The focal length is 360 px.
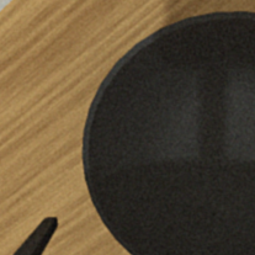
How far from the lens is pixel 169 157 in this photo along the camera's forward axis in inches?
8.29

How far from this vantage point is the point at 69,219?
0.816ft

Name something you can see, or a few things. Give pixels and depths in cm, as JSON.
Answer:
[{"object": "bowl", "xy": [235, 152], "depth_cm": 19.9}]

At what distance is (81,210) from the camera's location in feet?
0.80

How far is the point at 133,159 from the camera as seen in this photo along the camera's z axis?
7.98 inches

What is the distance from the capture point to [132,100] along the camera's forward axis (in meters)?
0.19

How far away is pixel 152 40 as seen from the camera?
153mm
